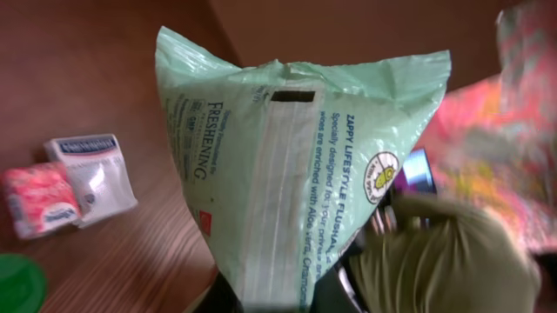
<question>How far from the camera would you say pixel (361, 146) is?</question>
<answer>~7.1 centimeters</answer>
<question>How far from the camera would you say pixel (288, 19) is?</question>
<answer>~78.7 centimeters</answer>
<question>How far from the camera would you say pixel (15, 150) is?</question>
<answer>~31.4 centimeters</answer>
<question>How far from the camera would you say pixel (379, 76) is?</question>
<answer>~8.8 centimeters</answer>
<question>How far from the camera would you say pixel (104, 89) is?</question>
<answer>~42.9 centimeters</answer>
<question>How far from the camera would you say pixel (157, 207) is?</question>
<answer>~45.8 centimeters</answer>
